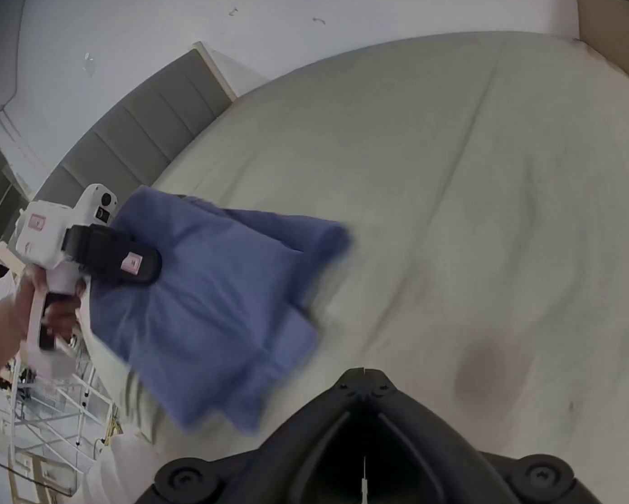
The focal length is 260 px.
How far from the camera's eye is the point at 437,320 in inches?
5.73

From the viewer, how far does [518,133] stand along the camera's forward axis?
0.647 ft

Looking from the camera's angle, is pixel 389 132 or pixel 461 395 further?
pixel 389 132

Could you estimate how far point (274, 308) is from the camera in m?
0.193

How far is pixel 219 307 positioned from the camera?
207mm

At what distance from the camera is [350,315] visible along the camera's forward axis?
0.582 feet

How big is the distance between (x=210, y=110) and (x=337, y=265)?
120.7 cm

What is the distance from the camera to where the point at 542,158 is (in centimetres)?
16.7

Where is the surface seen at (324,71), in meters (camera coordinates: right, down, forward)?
(0.008, -0.556, 0.677)

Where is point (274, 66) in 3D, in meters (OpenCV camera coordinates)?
(-0.217, -0.832, 0.978)

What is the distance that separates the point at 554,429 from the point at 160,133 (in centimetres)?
125.4

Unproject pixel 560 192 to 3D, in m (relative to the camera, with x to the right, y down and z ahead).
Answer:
(0.200, -0.054, 0.142)

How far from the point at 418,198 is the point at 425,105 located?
7.50 inches

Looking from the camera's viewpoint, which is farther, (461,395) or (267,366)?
(267,366)

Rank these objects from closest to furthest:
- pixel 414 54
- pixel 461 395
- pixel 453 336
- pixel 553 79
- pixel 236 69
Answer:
pixel 461 395 < pixel 453 336 < pixel 553 79 < pixel 414 54 < pixel 236 69

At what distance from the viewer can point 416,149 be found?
0.248m

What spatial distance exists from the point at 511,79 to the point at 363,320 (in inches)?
17.17

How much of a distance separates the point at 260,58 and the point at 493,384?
1329mm

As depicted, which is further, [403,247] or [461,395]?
[403,247]

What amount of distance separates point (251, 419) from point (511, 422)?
176mm

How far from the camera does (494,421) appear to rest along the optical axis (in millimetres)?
96

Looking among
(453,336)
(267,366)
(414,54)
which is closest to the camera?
(453,336)

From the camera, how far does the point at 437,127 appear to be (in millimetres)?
256
